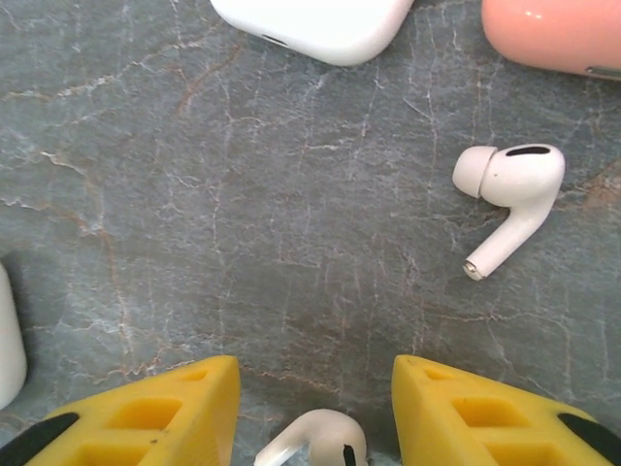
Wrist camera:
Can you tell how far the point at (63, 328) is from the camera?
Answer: 136 mm
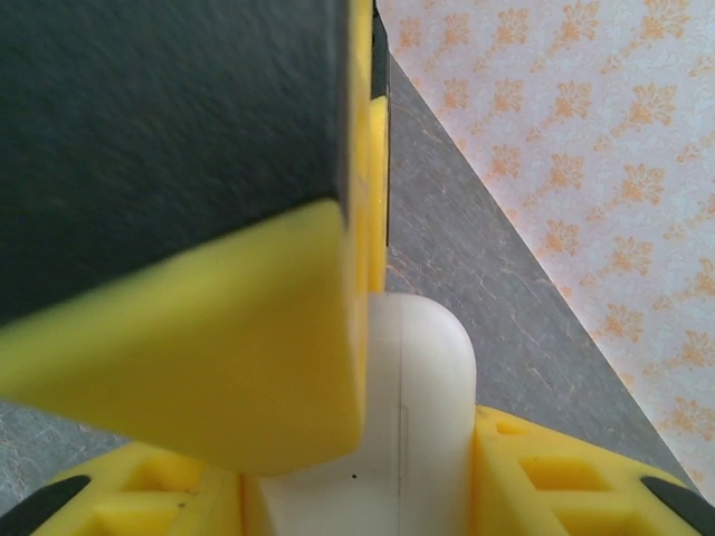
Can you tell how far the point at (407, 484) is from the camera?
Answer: 74 mm
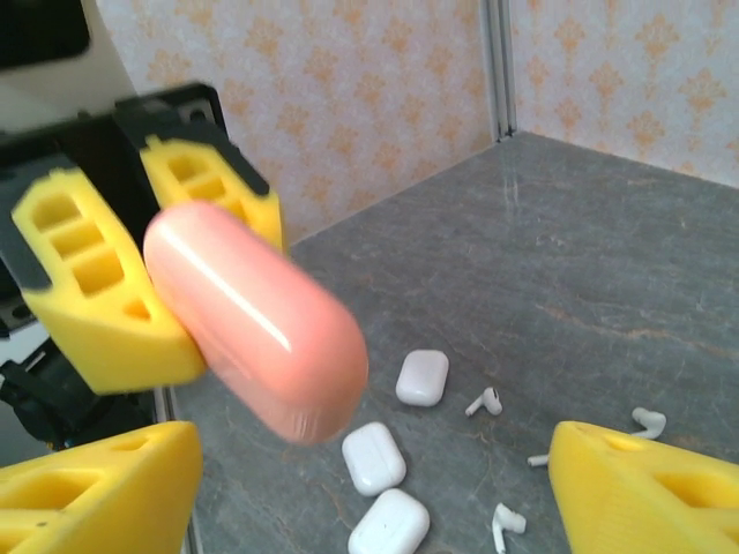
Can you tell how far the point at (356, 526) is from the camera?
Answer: 348 mm
